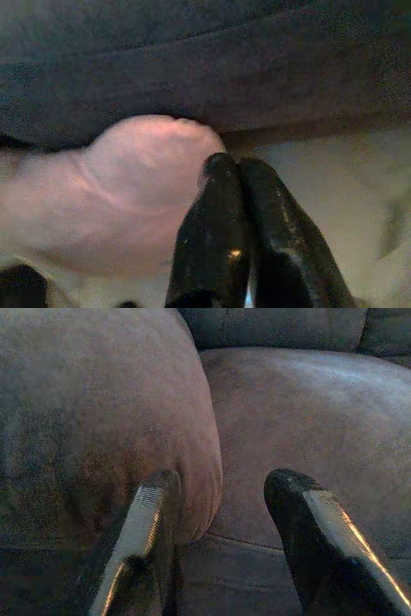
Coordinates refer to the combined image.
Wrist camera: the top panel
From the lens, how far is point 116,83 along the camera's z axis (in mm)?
232

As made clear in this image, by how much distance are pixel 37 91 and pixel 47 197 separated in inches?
5.01

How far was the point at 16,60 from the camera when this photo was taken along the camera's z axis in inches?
8.38

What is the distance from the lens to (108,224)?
307 millimetres

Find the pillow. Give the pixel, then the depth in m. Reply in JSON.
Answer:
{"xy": [129, 187], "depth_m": 0.269}

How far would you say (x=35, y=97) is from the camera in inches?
9.70

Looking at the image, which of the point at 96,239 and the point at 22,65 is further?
the point at 96,239

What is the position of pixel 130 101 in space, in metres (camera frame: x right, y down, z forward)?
(-0.072, -0.047, 0.251)

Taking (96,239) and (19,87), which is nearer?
(19,87)

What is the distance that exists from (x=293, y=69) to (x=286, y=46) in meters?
0.029

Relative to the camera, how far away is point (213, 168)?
79 millimetres

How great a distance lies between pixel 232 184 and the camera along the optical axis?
0.071 metres

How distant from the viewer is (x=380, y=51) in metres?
0.210

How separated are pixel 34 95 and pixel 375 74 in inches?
12.53

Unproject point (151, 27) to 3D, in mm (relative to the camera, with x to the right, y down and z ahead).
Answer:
(-39, -90, 189)

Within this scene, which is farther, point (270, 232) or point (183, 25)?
point (183, 25)

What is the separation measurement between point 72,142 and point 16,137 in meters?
0.074

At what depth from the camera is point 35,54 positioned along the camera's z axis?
0.683ft
